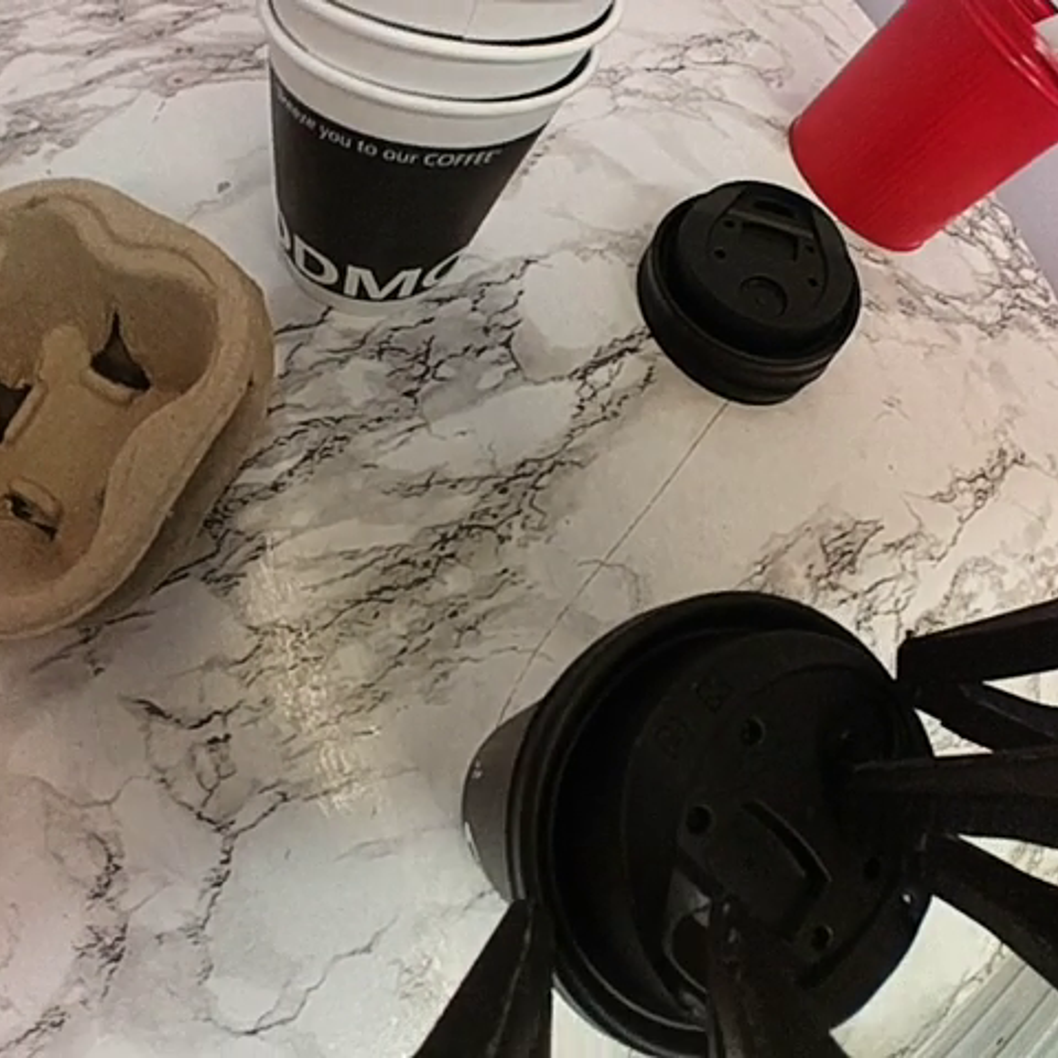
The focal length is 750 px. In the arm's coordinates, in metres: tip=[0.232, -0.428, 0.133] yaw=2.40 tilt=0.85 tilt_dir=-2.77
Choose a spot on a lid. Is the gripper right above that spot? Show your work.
Lid: pixel (719, 805)
Going straight down, the gripper lands at: (609, 923)
Error right in the picture ≈ 0.018 m
Error up in the picture ≈ 0.017 m
Picture right, in the arm's axes = (cos(yaw), sin(yaw)) = (cos(2.40), sin(2.40)) = (-0.737, 0.675)
Picture up, in the arm's axes = (-sin(yaw), cos(yaw)) = (-0.675, -0.737)
Move = error right · picture right + error up · picture up = 0.018 · (-0.737, 0.675) + 0.017 · (-0.675, -0.737) = (-0.025, 0.000) m
New position = tip + move = (0.232, -0.428) + (-0.025, 0.000) = (0.207, -0.428) m
Distance to move = √((-0.025)² + 0.000²) = 0.025 m
Lined up (within 0.02 m)? 0.025 ≥ 0.02, so no
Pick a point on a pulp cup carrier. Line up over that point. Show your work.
Pulp cup carrier: pixel (60, 419)
Going straight down, the gripper lands at: (609, 923)
Error right in the picture ≈ -0.121 m
Error up in the picture ≈ 0.105 m
Picture right, in the arm's axes = (cos(yaw), sin(yaw)) = (cos(2.40), sin(2.40)) = (-0.737, 0.675)
Picture up, in the arm's axes = (-sin(yaw), cos(yaw)) = (-0.675, -0.737)
Move = error right · picture right + error up · picture up = -0.121 · (-0.737, 0.675) + 0.105 · (-0.675, -0.737) = (0.018, -0.159) m
New position = tip + move = (0.232, -0.428) + (0.018, -0.159) = (0.250, -0.587) m
Distance to move = √(0.018² + (-0.159)²) = 0.160 m
Lined up before moving (within 0.02 m)? 0.160 ≥ 0.02, so no
